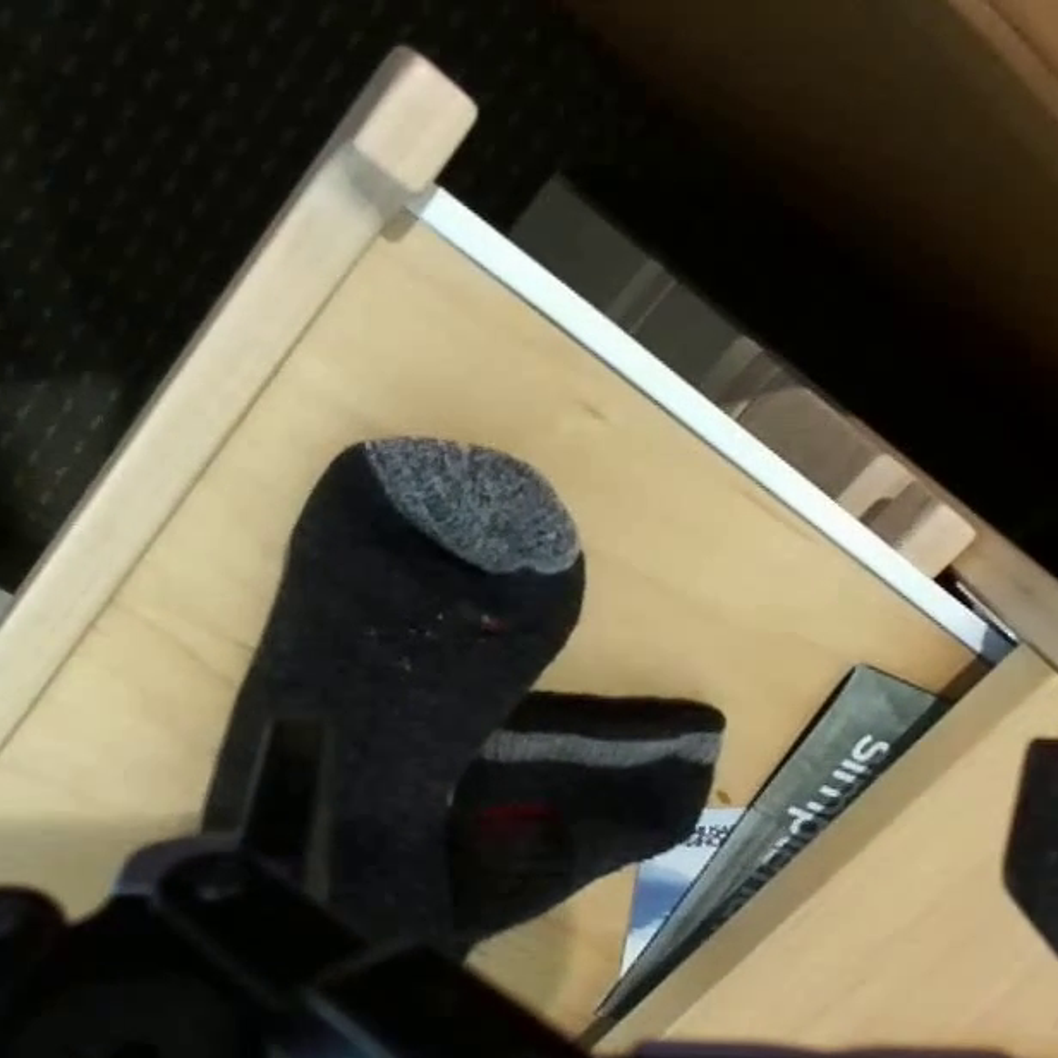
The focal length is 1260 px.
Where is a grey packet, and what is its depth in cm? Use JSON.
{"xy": [799, 808], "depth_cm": 40.1}
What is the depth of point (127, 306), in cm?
105.0
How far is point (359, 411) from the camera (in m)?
0.329
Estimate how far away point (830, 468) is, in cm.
42.3
